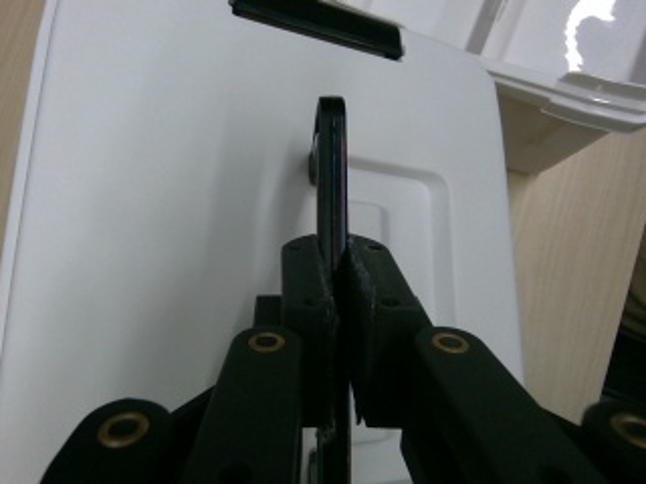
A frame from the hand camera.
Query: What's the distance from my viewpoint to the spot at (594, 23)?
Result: 0.339 meters
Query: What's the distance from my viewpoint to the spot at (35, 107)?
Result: 0.116 meters
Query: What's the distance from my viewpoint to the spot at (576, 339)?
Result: 0.319 meters
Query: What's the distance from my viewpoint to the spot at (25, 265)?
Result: 0.112 meters
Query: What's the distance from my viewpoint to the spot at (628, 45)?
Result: 0.335 meters
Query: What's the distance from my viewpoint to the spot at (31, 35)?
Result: 0.395 meters
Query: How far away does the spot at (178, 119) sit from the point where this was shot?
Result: 0.127 meters
